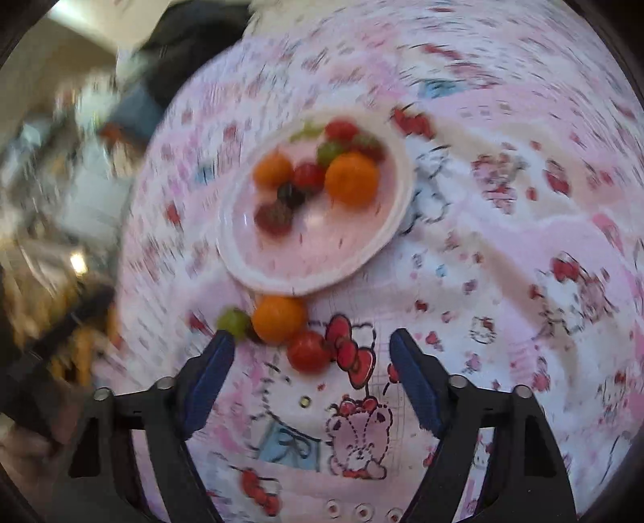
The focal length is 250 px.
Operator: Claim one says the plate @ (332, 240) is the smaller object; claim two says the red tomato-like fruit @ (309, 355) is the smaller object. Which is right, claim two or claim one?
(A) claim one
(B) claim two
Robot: (B)
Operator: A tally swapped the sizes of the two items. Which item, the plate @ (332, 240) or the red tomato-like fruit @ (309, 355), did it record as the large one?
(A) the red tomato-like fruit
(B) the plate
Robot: (A)
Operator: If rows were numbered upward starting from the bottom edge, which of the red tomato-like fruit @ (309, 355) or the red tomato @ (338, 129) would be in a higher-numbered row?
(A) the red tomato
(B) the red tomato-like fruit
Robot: (A)
